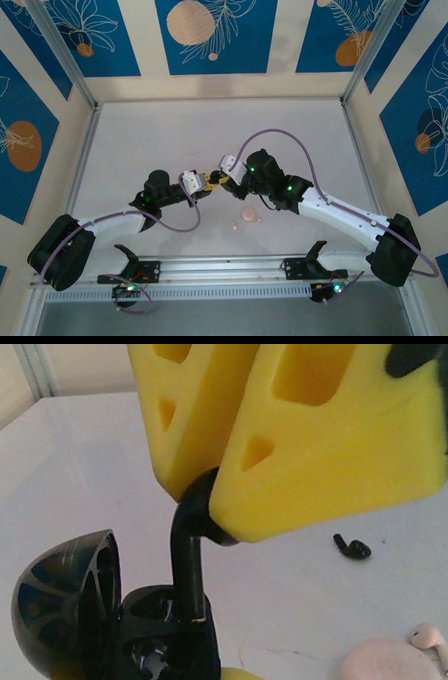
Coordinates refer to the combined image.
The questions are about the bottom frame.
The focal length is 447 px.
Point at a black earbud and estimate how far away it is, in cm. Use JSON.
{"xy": [188, 559], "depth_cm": 8.5}
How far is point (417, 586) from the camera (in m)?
0.297
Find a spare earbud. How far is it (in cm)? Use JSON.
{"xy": [351, 547], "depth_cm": 32.7}
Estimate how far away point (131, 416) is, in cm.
63.9
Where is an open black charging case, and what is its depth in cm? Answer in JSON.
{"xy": [154, 656], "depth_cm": 7.9}
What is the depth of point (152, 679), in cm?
7.3
